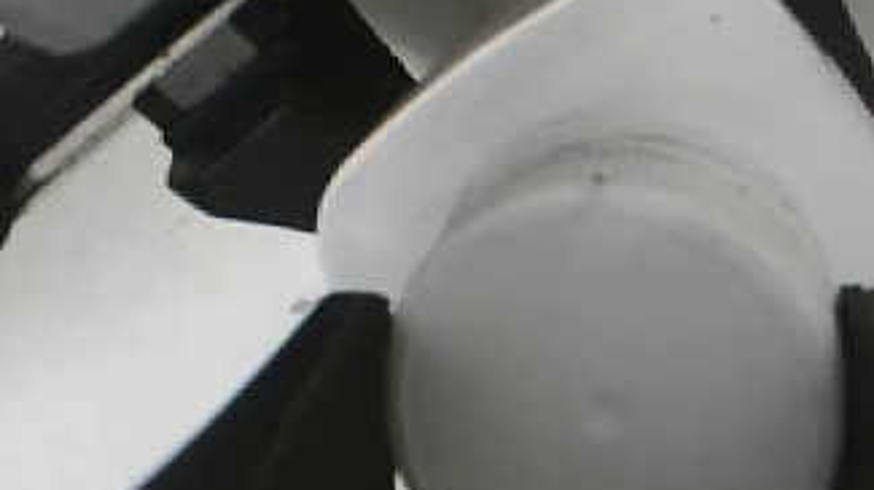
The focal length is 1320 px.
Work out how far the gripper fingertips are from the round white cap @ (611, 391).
15 mm.

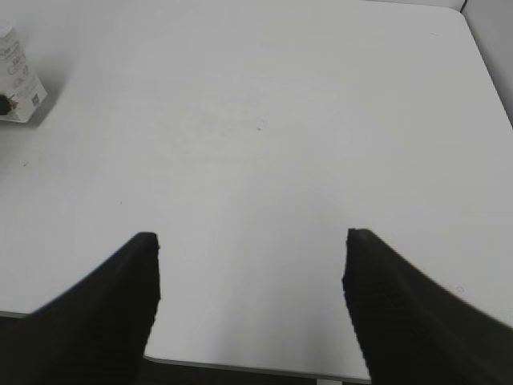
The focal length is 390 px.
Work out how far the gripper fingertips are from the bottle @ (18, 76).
384 mm.

